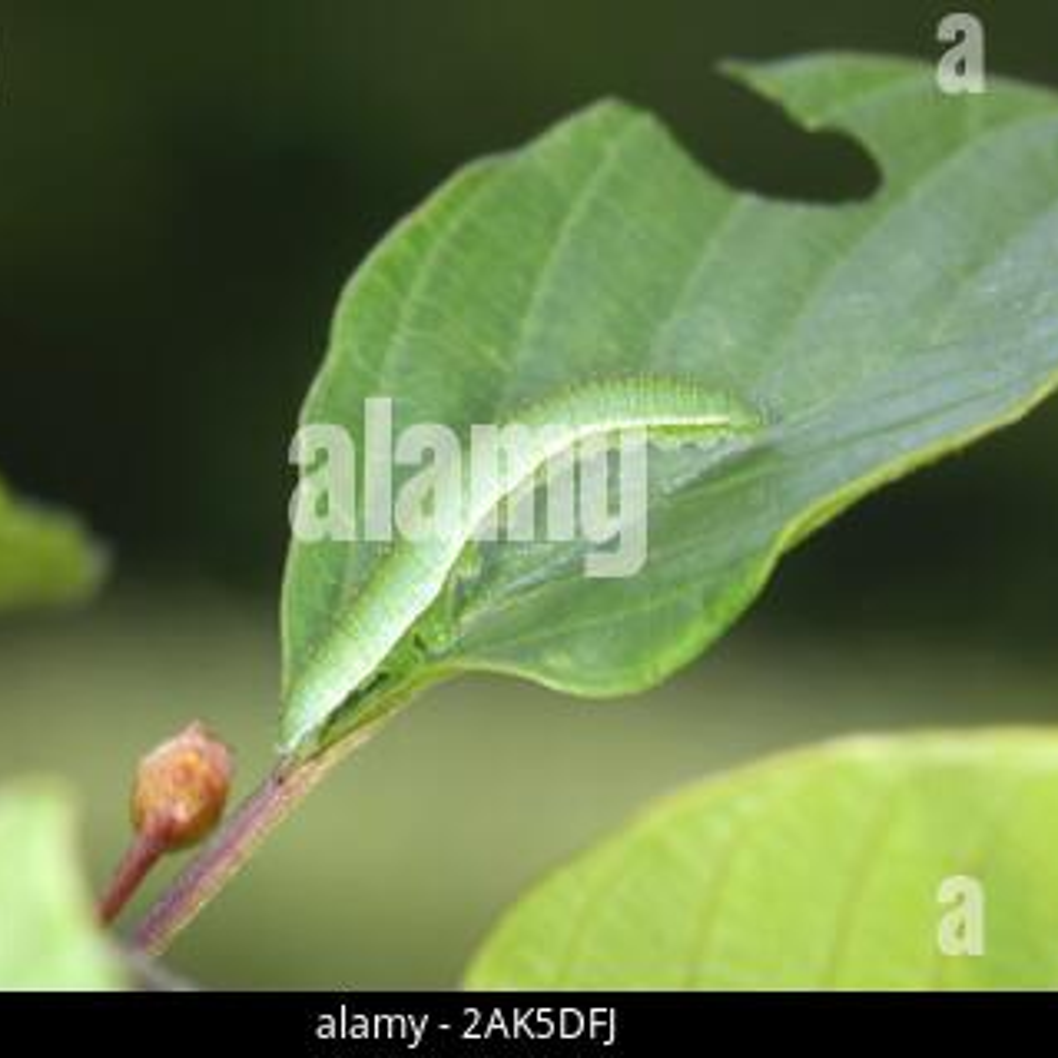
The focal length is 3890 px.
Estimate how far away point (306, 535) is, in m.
0.209
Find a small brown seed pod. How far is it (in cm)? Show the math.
Location: (170, 807)
Endpoints: (104, 920), (210, 734)
Size in pixels = √((210 - 104)² + (920 - 734)²) = 214 px
Actual size ≈ 1.0 cm
Distance from the camera = focal length · actual size / size in pixels = 3890 · 1.0 / 214 = 18.2 cm
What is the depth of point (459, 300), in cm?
22.5
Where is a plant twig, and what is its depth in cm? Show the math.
Location: (237, 844)
Endpoints: (137, 946), (366, 727)
Size in pixels = √((366 - 137)² + (946 - 727)²) = 317 px
Actual size ≈ 1.5 cm
Distance from the camera = focal length · actual size / size in pixels = 3890 · 1.5 / 317 = 18.4 cm
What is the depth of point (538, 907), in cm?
17.9
